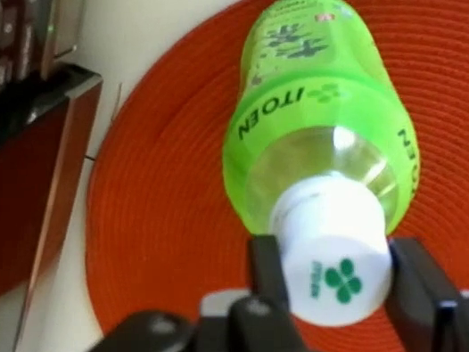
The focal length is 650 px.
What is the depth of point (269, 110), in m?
0.201
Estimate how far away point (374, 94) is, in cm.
19.8
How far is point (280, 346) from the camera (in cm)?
11.1
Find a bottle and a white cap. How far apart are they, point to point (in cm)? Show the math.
Bottle: pixel (321, 150), depth: about 18.8 cm
White cap: pixel (325, 224), depth: about 16.2 cm
Offset in the image plane: about 2.1 cm
Depth offset = 18.8 - 16.2 = 2.6 cm
Straight-line distance = sqrt(offset in the image plane^2 + depth offset^2) = sqrt(2.1^2 + 2.6^2) = 3.3 cm
